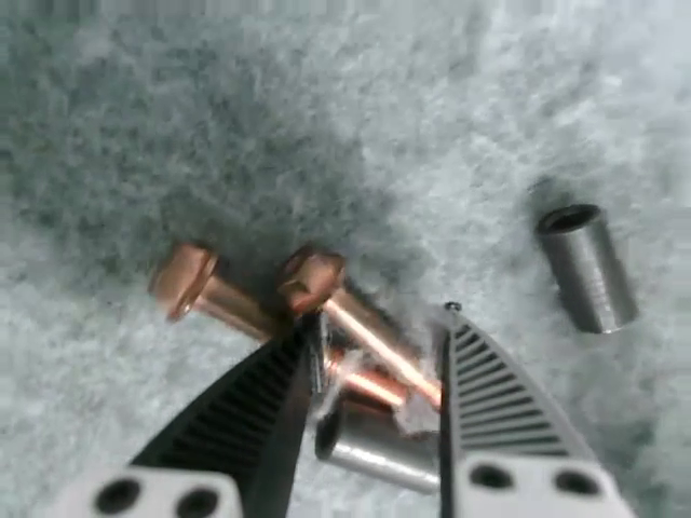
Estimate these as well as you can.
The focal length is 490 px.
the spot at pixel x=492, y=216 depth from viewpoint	13.5 centimeters
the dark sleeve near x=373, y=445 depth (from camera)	12.6 centimeters
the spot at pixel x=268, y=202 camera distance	12.1 centimeters
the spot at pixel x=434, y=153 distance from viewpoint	12.9 centimeters
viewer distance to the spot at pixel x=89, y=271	11.5 centimeters
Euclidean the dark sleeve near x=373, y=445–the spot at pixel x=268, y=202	6.8 centimeters
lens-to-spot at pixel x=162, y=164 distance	11.4 centimeters
